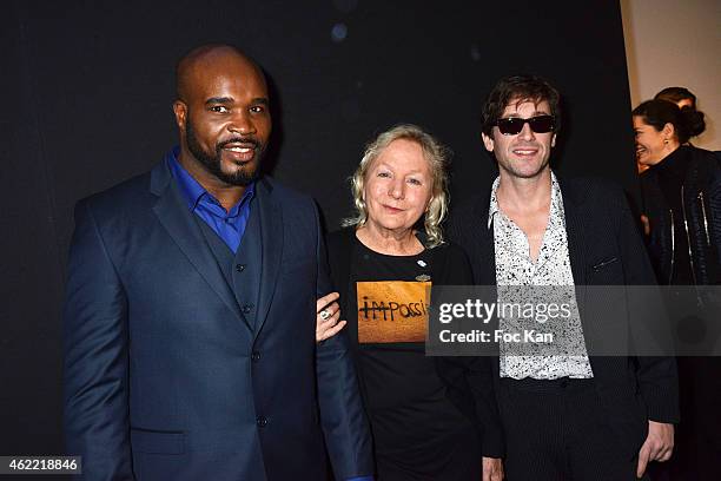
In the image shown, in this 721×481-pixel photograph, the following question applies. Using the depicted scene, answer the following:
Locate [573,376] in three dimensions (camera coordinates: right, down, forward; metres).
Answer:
(0.89, 0.57, 2.25)

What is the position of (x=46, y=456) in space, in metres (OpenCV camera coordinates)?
(-1.20, 0.83, 2.07)

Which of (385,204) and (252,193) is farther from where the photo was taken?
(385,204)

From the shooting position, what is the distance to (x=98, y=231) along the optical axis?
1.53 m

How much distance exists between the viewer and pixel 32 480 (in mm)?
2061

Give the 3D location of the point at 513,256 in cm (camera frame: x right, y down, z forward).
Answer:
(66, 7, 233)

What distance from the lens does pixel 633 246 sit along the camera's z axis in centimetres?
234

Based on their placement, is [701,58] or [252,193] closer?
[252,193]

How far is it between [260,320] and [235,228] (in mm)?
325

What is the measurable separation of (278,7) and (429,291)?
1.47 meters

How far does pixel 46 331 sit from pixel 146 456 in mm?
829

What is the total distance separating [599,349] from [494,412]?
1.68 feet

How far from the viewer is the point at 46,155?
2068mm

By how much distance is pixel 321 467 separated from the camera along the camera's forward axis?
190 centimetres

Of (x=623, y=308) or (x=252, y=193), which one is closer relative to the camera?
(x=252, y=193)

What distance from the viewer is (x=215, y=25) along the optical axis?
2.33 m

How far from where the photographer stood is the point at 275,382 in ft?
5.58

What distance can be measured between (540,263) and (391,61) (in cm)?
125

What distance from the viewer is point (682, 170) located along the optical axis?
3502mm

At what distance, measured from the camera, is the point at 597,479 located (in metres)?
2.19

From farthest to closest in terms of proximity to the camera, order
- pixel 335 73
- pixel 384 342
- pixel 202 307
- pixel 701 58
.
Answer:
pixel 701 58 > pixel 335 73 > pixel 384 342 > pixel 202 307

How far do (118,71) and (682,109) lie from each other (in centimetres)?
377

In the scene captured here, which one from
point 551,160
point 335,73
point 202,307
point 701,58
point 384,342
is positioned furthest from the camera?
point 701,58
